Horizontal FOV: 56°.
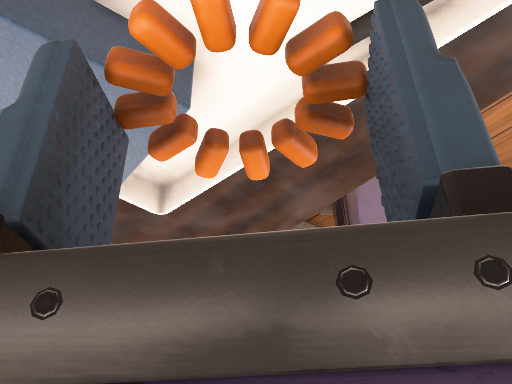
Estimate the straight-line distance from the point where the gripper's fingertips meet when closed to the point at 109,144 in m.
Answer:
0.038

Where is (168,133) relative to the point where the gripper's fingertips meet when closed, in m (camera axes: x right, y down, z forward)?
(-0.020, 0.013, 0.015)

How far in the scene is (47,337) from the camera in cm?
6.5

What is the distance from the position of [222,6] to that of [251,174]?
0.203 ft

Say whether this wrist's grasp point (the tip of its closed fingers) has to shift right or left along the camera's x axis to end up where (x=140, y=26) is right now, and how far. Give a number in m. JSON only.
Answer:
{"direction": "left", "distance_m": 0.020}

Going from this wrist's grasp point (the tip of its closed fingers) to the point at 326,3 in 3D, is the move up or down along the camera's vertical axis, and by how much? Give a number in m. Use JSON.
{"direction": "up", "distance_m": 0.078}

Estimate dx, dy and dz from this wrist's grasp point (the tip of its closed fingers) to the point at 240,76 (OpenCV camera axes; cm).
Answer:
(-0.4, -4.7, 19.2)

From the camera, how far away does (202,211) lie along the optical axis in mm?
467

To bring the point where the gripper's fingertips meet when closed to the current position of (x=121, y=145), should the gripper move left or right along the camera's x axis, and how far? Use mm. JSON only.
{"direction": "left", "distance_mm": 33}

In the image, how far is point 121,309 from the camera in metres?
0.066

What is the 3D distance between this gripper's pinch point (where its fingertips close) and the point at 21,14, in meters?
0.163

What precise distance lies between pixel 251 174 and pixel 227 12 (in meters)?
0.060

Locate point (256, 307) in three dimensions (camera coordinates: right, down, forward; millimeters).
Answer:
(0, 15, 63)

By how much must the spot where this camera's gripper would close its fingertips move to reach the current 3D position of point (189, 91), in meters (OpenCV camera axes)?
(-0.034, -0.030, 0.158)

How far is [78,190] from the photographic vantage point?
0.362 feet

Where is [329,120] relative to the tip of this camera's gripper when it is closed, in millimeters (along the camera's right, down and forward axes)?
(27, 10, 9)

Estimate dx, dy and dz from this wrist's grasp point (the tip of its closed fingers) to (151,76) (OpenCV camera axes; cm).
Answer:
(-2.1, 0.1, -0.6)

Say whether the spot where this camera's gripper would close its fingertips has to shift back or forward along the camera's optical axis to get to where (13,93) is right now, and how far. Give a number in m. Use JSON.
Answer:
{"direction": "forward", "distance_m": 0.139}

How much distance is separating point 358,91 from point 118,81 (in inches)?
2.45

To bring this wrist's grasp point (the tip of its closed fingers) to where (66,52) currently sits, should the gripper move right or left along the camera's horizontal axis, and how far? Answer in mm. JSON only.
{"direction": "left", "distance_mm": 39}
